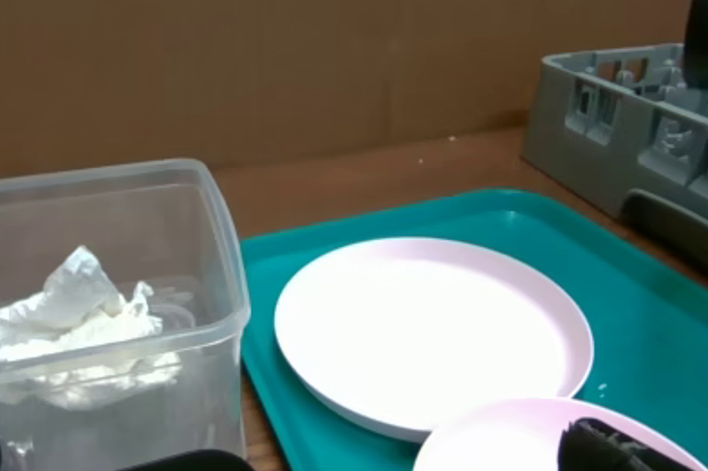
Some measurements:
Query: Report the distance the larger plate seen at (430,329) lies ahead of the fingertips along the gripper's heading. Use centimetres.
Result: ~23.7 cm
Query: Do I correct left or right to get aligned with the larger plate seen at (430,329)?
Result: Right
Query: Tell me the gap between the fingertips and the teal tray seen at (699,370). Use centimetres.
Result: ~34.4 cm
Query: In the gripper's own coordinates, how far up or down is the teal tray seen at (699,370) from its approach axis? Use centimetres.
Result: Down by 14.6 cm
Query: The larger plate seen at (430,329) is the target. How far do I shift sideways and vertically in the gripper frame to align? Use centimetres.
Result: Right by 9.4 cm, down by 14.5 cm
